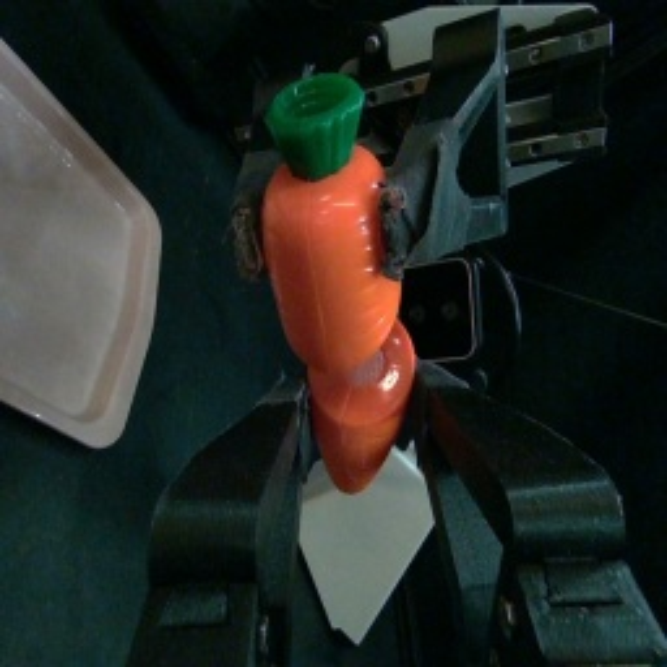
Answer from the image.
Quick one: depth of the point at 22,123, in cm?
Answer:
23.8 cm
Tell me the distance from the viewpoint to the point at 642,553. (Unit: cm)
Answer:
40.9 cm
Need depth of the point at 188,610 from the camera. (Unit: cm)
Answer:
7.0 cm
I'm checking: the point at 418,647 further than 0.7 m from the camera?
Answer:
no
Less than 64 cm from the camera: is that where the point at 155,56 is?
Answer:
yes
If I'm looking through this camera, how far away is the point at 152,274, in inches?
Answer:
11.2 in
